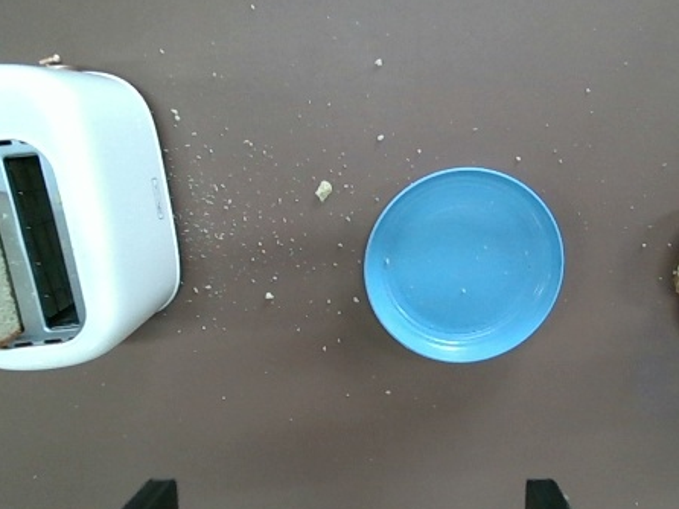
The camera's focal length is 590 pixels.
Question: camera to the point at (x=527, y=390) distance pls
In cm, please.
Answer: 62.3

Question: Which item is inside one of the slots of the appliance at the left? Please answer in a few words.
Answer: A slice of bread

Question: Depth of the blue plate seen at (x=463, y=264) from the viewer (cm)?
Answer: 58.9

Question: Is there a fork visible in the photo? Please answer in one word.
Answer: No

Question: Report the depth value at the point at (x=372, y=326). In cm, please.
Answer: 61.4

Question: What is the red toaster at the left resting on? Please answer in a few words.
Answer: The toaster is white, on a brown surface.

